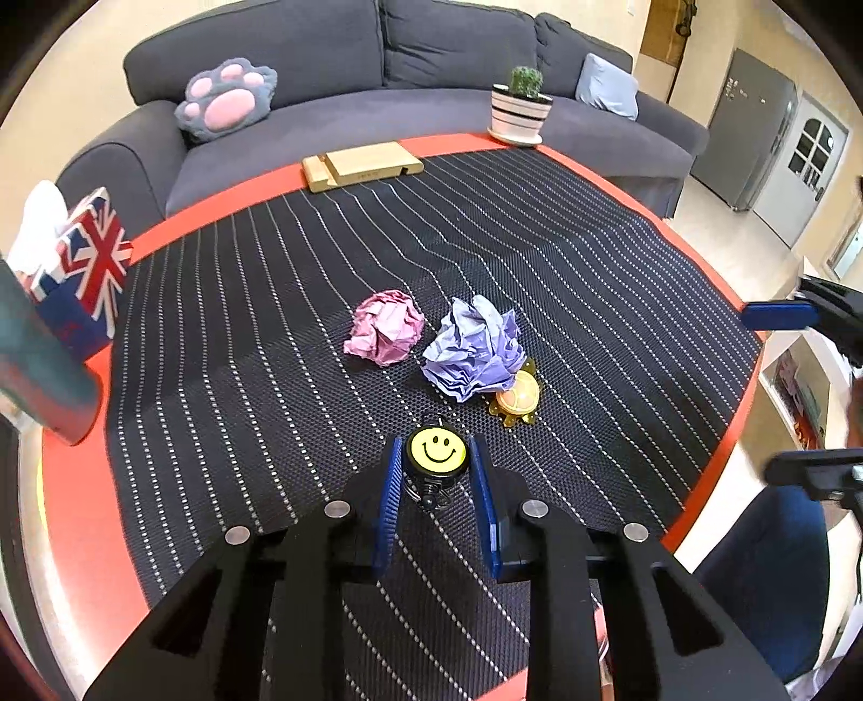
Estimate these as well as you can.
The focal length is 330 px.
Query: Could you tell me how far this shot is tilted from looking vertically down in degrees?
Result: 35°
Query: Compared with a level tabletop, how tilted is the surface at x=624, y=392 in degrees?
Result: 0°
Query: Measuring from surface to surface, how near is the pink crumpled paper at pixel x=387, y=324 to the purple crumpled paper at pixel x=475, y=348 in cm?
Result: 1.1 cm
